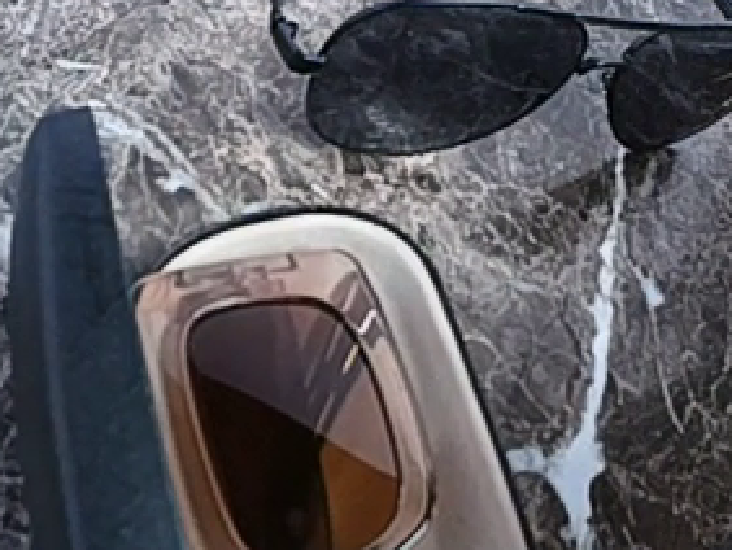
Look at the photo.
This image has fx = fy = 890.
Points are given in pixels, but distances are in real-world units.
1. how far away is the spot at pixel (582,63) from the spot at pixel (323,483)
The direct distance between the spot at pixel (323,483) and the spot at pixel (582,63) works out to 11.3 centimetres.
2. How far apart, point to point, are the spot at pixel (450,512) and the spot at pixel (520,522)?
The spot at pixel (450,512) and the spot at pixel (520,522) sit about 1.4 centimetres from each other.
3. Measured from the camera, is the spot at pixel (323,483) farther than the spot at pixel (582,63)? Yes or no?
No
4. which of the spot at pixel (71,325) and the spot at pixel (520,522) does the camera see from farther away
For the spot at pixel (71,325) versus the spot at pixel (520,522), the deeper object is the spot at pixel (520,522).
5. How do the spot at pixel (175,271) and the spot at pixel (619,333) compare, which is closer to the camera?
In this photo, of the spot at pixel (175,271) and the spot at pixel (619,333), the one closer to the camera is the spot at pixel (175,271).
